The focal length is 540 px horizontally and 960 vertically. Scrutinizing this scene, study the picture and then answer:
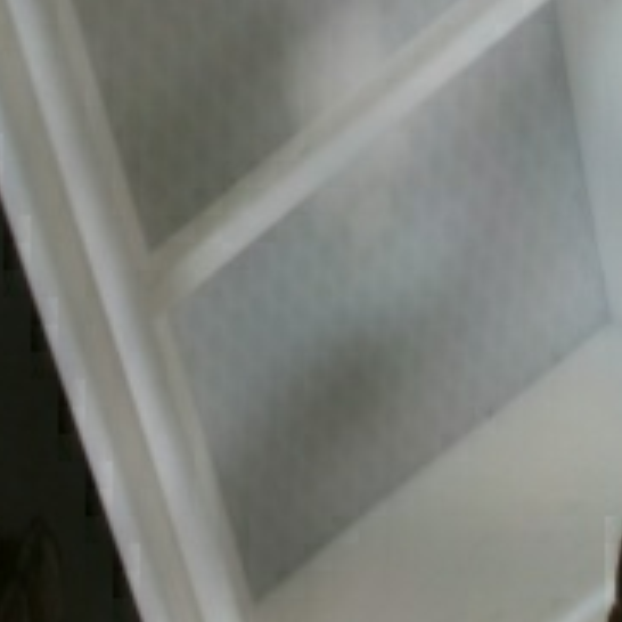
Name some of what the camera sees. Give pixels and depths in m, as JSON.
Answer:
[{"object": "long white side wall", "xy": [93, 292], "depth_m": 0.092}, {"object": "white divider rib", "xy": [350, 128], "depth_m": 0.106}, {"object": "cabinet", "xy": [367, 292], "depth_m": 0.152}]

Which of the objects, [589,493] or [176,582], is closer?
[176,582]

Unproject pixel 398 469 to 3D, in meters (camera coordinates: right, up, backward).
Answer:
(0.026, -0.026, -0.160)

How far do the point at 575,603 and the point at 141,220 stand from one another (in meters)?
0.115

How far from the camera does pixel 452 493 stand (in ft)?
0.494

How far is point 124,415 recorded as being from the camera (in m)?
0.095

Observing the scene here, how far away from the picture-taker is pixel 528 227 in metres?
0.153

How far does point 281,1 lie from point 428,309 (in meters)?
0.063

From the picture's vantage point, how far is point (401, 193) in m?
0.149

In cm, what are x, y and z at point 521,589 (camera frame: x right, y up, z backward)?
(4.7, -3.5, -12.3)

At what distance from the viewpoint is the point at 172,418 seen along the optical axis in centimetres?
9.9

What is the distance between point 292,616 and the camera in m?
0.152

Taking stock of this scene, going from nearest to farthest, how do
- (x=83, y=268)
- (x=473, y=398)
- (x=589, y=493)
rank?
(x=83, y=268) < (x=589, y=493) < (x=473, y=398)

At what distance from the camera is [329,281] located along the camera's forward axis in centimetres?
15.0

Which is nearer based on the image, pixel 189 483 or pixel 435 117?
pixel 189 483

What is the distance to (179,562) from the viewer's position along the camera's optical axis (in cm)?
10.1

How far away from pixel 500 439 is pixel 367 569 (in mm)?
43

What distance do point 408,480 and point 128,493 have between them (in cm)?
9.0
